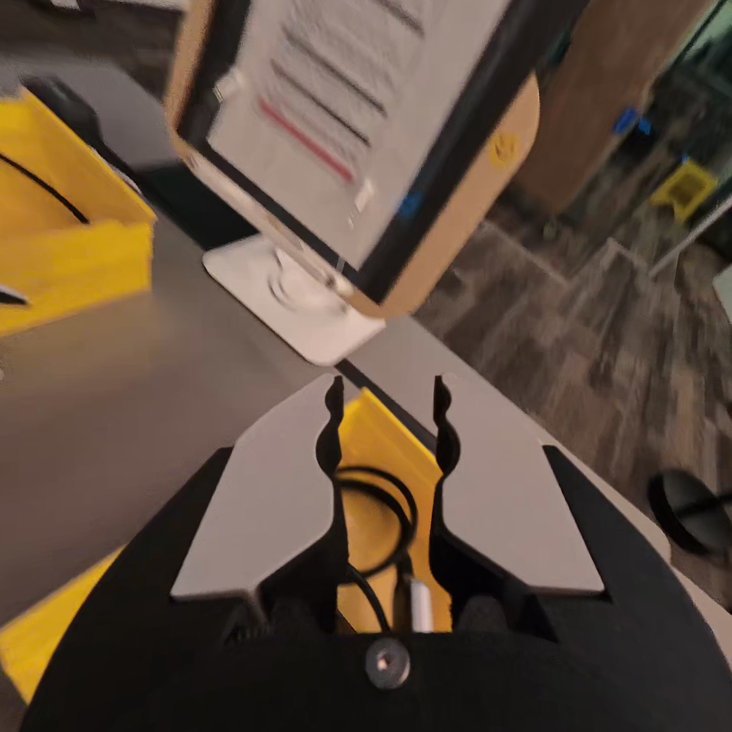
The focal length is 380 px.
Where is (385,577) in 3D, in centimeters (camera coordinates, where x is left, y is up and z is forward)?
(-2.0, -21.1, 35.3)

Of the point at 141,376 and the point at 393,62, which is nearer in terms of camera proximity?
the point at 393,62

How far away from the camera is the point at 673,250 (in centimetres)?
304.3

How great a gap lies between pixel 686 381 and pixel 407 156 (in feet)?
9.347

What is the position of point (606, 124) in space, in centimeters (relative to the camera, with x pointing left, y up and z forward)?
(-145.5, 142.9, 231.7)

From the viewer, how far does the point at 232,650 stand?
0.163 ft

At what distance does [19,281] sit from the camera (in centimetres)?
36.4

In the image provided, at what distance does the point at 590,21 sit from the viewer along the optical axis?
7.162ft

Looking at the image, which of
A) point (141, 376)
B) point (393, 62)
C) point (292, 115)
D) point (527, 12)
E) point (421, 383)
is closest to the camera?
point (527, 12)

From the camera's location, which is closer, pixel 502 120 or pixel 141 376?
pixel 502 120

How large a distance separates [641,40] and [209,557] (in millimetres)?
3071

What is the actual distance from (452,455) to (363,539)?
320 millimetres

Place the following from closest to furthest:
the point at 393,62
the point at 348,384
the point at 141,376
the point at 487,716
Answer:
the point at 487,716, the point at 393,62, the point at 141,376, the point at 348,384

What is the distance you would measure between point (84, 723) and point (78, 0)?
11.413 ft

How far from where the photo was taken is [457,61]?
0.303m

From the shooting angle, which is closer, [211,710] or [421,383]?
[211,710]

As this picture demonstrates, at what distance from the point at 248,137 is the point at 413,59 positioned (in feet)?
0.570

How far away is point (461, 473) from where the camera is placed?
83 mm

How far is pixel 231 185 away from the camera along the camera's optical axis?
41.6 centimetres

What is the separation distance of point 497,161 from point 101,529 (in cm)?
43.9

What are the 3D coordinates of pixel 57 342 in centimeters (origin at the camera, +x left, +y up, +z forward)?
(30.5, 1.9, 40.6)

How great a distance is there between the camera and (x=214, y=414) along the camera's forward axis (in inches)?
16.17

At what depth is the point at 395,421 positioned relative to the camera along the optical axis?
0.349 m
